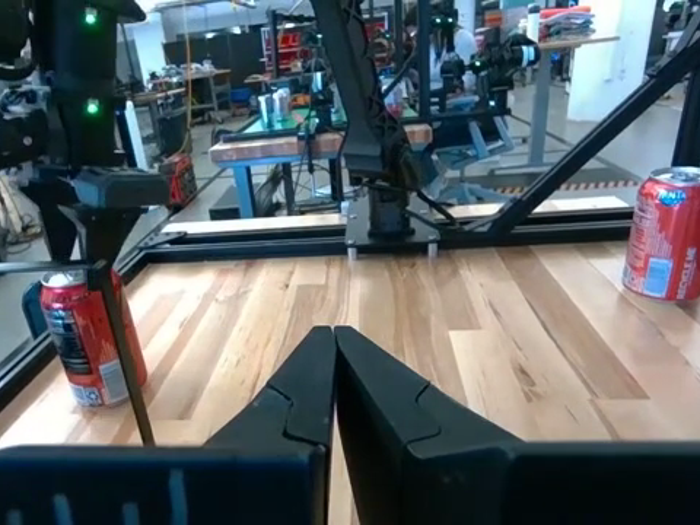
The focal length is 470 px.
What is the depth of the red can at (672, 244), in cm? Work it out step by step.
Physical size ≈ 12.5 cm
Edge pixels: (661, 298), (688, 167)
Size in pixels = sqrt((688 - 661)^2 + (298 - 167)^2) = 134 px
Depth = focal length * physical size / size in pixels = 470 * 12.5 / 134 = 43.8 cm
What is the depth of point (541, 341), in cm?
43.2
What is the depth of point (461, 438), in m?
0.058
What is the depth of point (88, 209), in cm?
32.4
